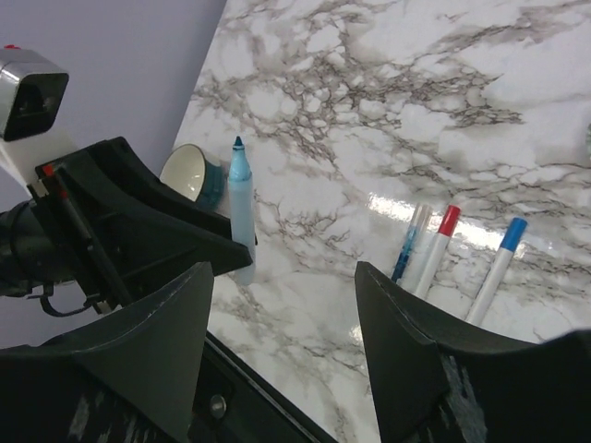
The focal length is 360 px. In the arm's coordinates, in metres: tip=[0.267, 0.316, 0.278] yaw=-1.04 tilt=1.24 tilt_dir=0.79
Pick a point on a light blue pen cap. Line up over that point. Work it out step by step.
Light blue pen cap: at (515, 230)
Where the gripper would land: (450, 303)
Offset right in the image ≈ 0.067 m
Offset up in the image ≈ 0.060 m
Image right, in the arm's axes = (cos(yaw), sin(yaw)) = (cos(-1.04), sin(-1.04)) = (0.506, -0.862)
Image up, in the arm's axes = (-sin(yaw), cos(yaw)) = (0.862, 0.506)
Move = offset right × image right + offset up × image up = 0.067 × (0.506, -0.862) + 0.060 × (0.862, 0.506) = (0.086, -0.027) m
Goal = tip + move = (0.267, 0.316) + (0.086, -0.027) = (0.353, 0.289) m
Length of the move = √(0.086² + (-0.027)²) = 0.090 m
Already lined up (within 0.02 m)? 0.090 ≥ 0.02, so no
